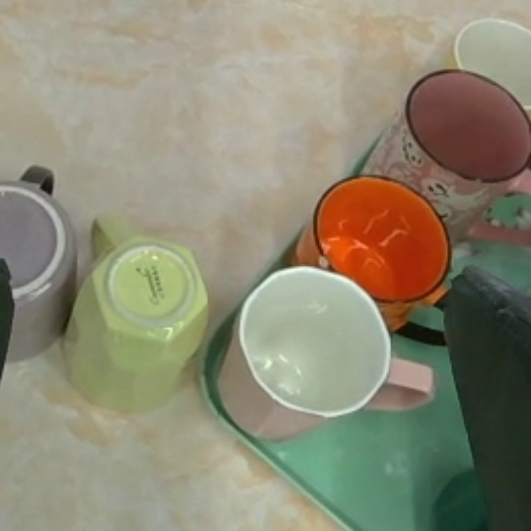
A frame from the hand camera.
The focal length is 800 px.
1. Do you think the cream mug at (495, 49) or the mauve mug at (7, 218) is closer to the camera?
The mauve mug is closer.
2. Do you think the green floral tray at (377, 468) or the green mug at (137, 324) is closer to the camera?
The green mug is closer.
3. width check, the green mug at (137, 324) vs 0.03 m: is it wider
yes
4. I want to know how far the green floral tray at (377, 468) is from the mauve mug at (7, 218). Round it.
I get 28 cm.
